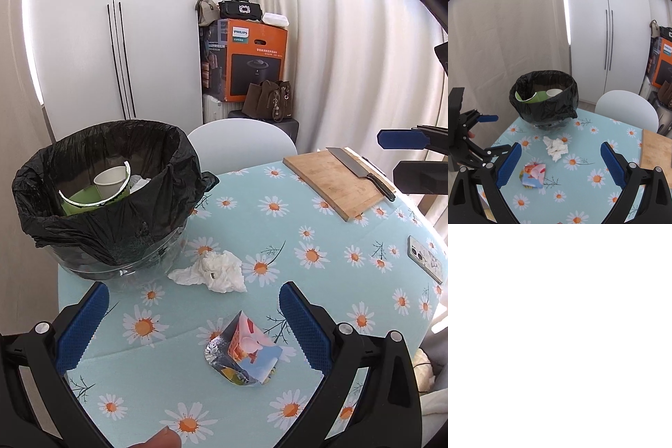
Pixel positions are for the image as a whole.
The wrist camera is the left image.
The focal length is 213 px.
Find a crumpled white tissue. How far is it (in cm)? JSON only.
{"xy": [218, 272], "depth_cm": 29.0}
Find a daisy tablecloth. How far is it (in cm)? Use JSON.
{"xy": [297, 241], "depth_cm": 36.2}
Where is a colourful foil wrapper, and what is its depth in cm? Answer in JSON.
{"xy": [246, 352], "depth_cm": 22.1}
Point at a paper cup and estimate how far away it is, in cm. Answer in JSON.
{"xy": [111, 181], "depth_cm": 32.4}
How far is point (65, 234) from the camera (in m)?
0.169
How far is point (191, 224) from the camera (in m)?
0.403
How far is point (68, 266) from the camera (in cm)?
24.4
